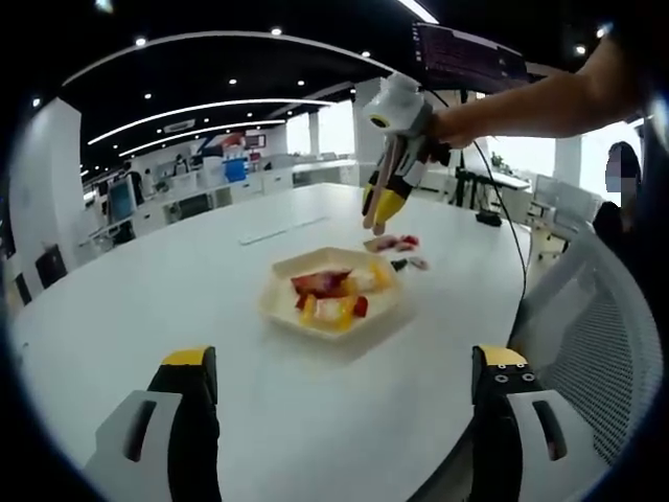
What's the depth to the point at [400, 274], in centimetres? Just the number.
38.3
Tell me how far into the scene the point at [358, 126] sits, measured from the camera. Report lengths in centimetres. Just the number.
410.4
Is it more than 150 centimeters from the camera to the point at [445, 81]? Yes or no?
yes
